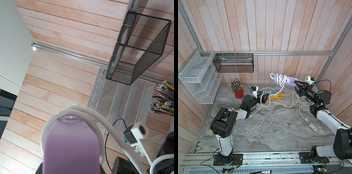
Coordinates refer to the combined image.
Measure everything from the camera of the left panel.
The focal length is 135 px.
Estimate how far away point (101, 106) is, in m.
0.75
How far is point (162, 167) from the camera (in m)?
0.24
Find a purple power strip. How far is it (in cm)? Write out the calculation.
Pixel: (70, 162)
Edges: (42, 166), (100, 166)
Span in the image = 100 - 42 = 58 px
True span ≈ 3.3 cm
Depth = focal length * true span / span in the image = 135 * 3.3 / 58 = 7.7 cm
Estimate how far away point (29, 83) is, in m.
0.95
